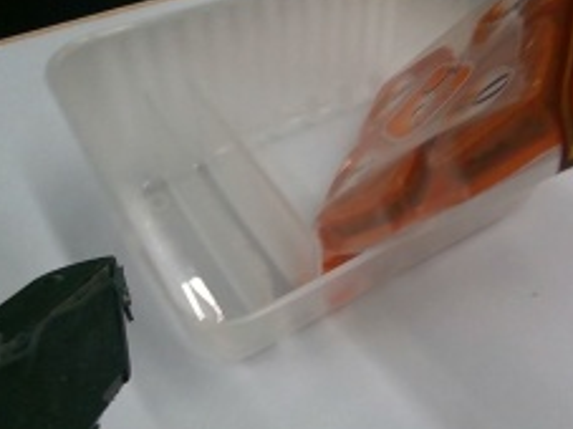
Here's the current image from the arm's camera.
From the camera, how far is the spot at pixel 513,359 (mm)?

249 millimeters

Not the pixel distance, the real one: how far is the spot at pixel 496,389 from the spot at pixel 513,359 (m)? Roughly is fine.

0.02 meters

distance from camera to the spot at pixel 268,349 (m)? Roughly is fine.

0.26 meters

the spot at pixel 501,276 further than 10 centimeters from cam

yes

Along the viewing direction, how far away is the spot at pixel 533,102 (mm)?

178 millimeters

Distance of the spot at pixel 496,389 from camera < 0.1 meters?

no

